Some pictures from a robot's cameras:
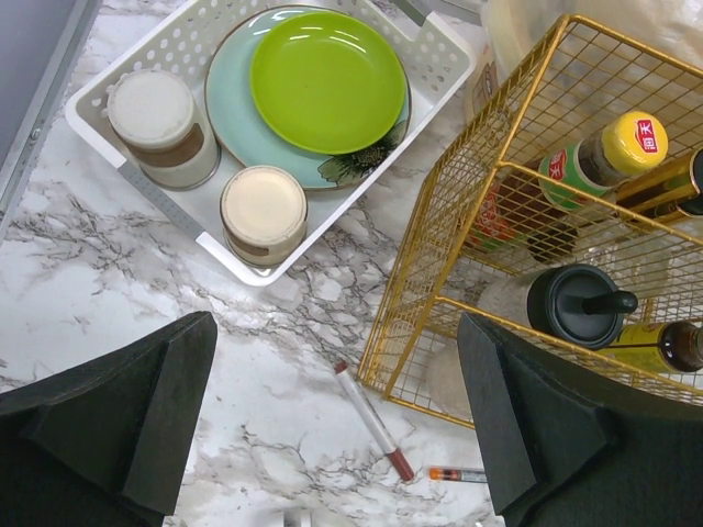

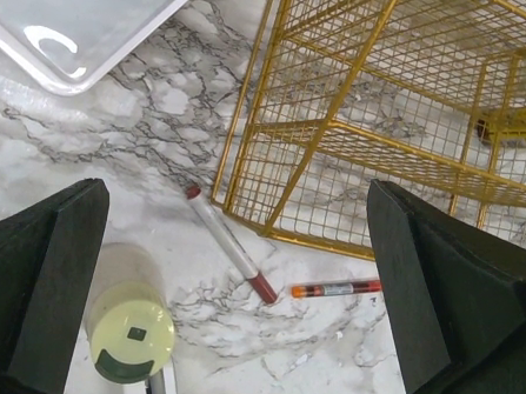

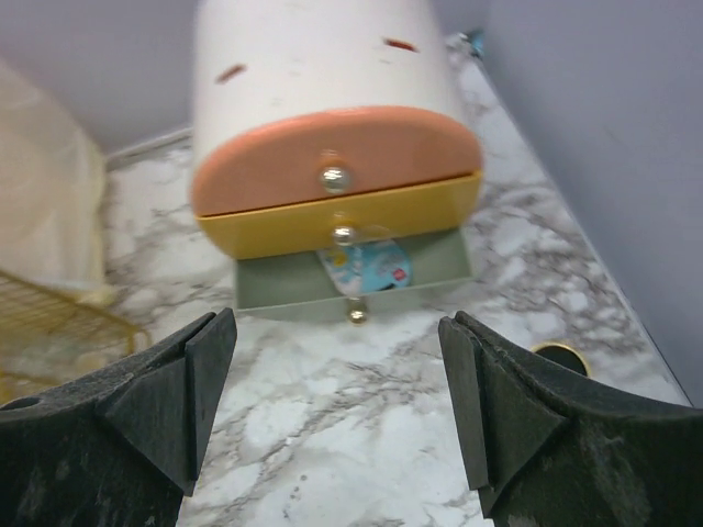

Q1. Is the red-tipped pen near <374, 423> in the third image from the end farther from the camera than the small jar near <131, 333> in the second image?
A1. Yes

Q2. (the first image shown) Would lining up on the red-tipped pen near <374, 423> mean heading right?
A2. Yes

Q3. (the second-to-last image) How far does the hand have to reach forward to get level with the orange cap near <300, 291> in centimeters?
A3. 7.2

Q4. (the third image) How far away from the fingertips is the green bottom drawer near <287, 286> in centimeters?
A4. 30.0

